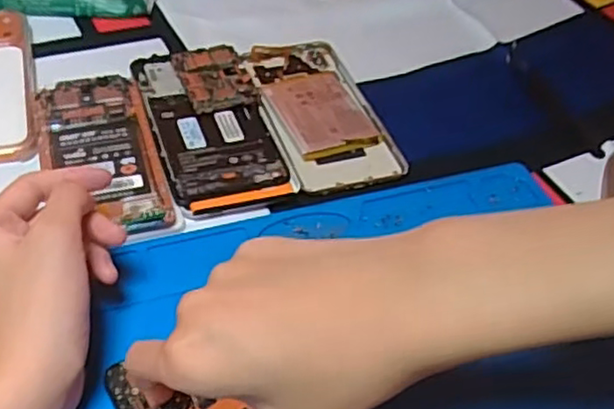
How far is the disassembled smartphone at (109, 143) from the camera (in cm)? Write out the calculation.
Edge pixels: (127, 78), (127, 233)
Actual size across the view ≈ 9.8 cm
Size in the image = 233 - 78 = 155 px
Focal length ≈ 650 px
Distance from the camera = focal length × actual size / size in the image = 650 × 9.8 / 155 = 41.1 cm
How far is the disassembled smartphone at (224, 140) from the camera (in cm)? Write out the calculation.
Edge pixels: (189, 51), (242, 206)
Actual size across the view ≈ 10.9 cm
Size in the image = √((242 - 189)² + (206 - 51)²) = 164 px
Distance from the camera = focal length × actual size / size in the image = 650 × 10.9 / 164 = 43.2 cm
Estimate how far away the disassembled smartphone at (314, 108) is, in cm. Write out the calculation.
Edge pixels: (289, 45), (357, 187)
Actual size across the view ≈ 11.1 cm
Size in the image = √((357 - 289)² + (187 - 45)²) = 157 px
Distance from the camera = focal length × actual size / size in the image = 650 × 11.1 / 157 = 46.0 cm
